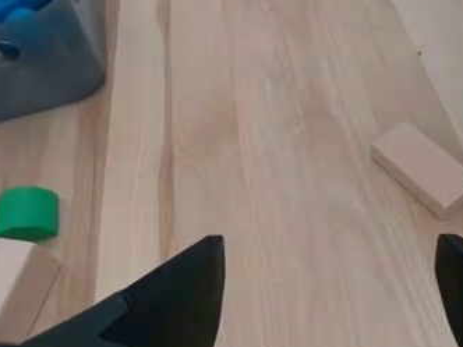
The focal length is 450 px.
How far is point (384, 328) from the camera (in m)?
0.23
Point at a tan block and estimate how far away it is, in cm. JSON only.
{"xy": [426, 169], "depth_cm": 26.3}
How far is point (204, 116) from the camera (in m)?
0.32
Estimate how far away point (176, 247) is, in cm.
26.8
